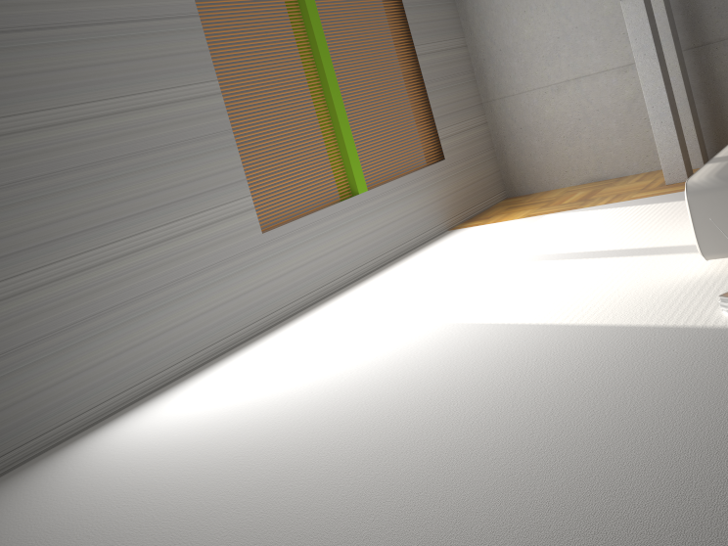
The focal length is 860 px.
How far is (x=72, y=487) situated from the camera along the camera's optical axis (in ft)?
13.8

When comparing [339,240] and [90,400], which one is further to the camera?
[339,240]

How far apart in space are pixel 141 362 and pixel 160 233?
0.83 metres

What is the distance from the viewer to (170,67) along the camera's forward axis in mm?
5860

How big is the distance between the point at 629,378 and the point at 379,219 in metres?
4.25

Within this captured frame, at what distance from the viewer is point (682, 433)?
2.93m

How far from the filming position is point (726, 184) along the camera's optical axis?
14.2ft

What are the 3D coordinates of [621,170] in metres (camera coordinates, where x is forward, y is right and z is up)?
(8.69, 2.63, 1.04)

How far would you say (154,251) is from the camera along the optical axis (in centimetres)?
561

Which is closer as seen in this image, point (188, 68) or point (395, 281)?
point (188, 68)

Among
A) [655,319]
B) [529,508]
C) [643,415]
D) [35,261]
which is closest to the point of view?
[529,508]

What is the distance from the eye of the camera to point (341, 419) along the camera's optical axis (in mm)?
4043

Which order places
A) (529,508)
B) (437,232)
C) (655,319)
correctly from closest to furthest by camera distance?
(529,508)
(655,319)
(437,232)

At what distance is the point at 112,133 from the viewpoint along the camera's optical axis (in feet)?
17.8

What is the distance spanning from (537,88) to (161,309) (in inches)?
198

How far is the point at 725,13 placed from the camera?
766cm

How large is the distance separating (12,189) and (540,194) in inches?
226

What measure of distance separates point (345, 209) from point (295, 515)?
4248 mm

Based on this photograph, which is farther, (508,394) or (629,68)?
(629,68)

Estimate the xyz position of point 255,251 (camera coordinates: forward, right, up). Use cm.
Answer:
(633, -78, 16)

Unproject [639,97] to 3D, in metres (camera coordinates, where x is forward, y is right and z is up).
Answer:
(8.35, 2.73, 1.73)

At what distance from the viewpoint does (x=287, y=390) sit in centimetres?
472

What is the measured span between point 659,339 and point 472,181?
206 inches
